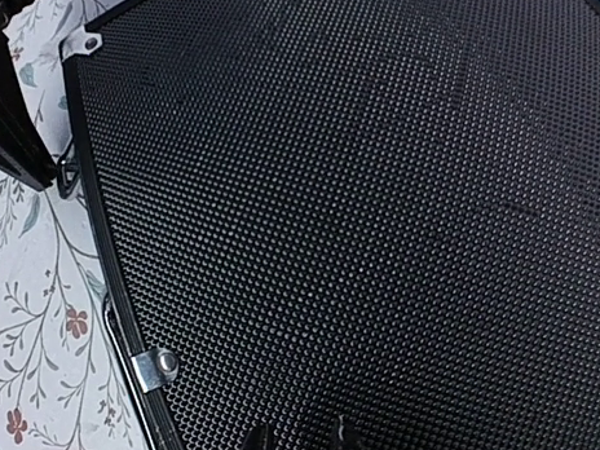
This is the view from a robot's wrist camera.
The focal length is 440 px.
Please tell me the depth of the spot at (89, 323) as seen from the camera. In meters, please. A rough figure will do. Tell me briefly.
About 0.19 m from the camera.
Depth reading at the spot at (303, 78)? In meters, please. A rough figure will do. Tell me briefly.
Estimated at 0.13 m.
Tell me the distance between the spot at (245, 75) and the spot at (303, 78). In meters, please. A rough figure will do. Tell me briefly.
Roughly 0.02 m.
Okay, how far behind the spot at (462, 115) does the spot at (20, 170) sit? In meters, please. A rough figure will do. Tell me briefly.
Around 0.06 m deeper.
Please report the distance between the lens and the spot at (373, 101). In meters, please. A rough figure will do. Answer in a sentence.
The depth is 0.13 m.
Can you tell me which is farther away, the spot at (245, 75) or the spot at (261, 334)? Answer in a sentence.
My answer is the spot at (245, 75).
